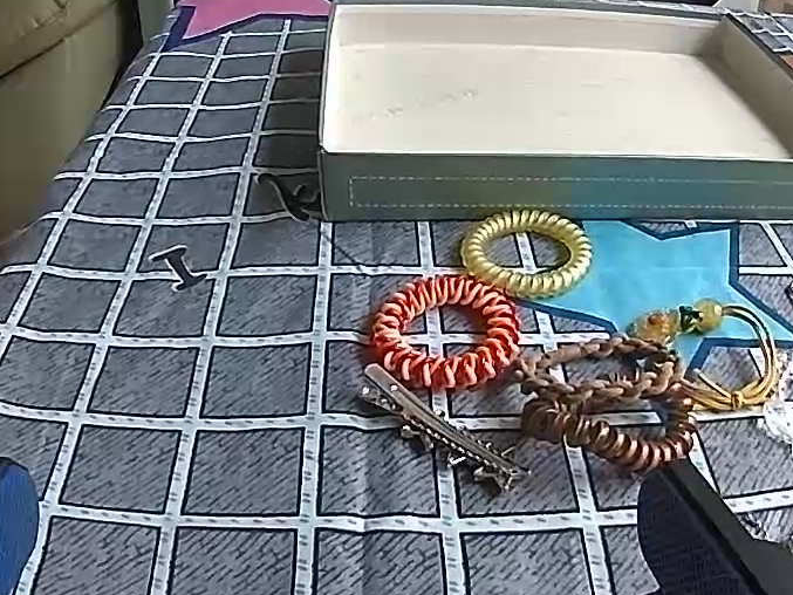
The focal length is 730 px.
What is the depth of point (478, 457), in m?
0.219
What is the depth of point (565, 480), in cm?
21.4
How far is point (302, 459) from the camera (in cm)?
22.6
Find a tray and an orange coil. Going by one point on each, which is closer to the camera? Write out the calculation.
Tray: pixel (455, 107), depth ~ 40.3 cm
Orange coil: pixel (493, 307), depth ~ 26.7 cm
Comparison: 26.7 < 40.3
Closer: orange coil
